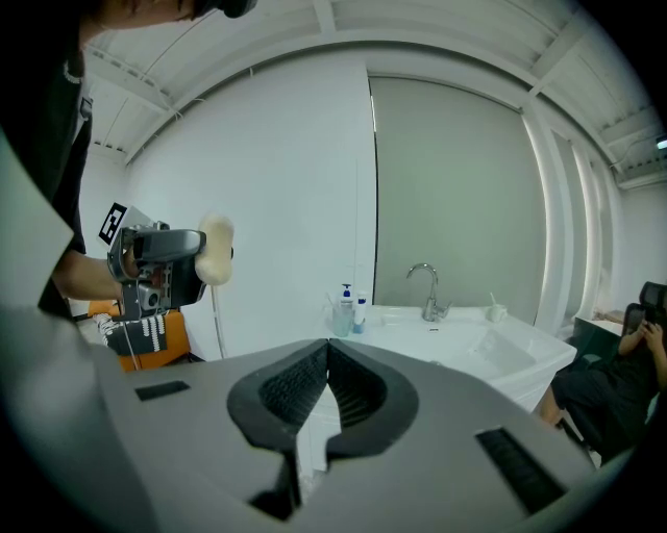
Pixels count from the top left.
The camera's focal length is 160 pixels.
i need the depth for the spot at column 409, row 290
88.8 cm

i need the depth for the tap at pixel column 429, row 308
62.8 cm

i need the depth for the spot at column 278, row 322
85.3 cm

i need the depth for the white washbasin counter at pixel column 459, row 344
54.8 cm

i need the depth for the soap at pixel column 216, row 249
14.7 cm

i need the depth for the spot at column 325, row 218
76.0 cm

